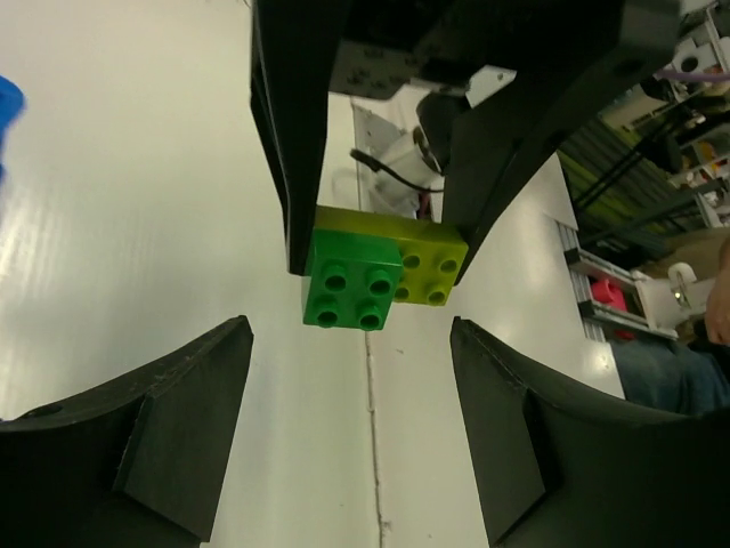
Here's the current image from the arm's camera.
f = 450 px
Side to side, the width of the green lego seen at (354, 268) is about 3.1 cm.
The distance from the camera to the green lego seen at (354, 268) is 15.7 cm.
The green lego seen at (354, 268) and the yellow-green brick seen at (431, 248) sit about 3.9 cm from each other.
